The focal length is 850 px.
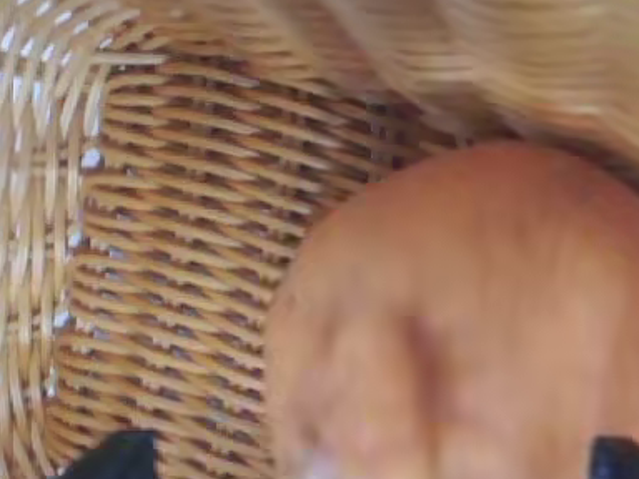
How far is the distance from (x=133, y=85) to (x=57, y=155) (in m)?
0.025

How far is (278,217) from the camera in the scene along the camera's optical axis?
7.63 inches

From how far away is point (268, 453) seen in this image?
19.8 cm

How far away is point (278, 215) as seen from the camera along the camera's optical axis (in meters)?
0.194

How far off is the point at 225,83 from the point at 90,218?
0.159 ft

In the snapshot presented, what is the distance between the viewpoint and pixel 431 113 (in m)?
0.171

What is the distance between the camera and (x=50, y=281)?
0.217m

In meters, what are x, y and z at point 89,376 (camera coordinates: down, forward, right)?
(0.035, 0.218, -0.058)

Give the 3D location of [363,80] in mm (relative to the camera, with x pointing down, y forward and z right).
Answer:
(-31, 168, 9)

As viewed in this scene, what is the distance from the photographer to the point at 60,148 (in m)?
0.211

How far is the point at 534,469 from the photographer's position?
128mm

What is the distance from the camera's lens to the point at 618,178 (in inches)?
6.07

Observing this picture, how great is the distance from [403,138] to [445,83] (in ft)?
0.104

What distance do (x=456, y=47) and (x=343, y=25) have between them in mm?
21

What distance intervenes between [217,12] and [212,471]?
0.106 metres

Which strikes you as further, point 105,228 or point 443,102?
point 105,228

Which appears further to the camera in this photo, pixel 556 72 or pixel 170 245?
pixel 170 245

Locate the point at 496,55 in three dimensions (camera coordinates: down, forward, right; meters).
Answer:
(-0.028, 0.129, 0.027)

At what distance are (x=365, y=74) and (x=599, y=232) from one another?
0.056 metres

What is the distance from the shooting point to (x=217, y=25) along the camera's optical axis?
0.178 m

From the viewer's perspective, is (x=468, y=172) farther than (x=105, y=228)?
No
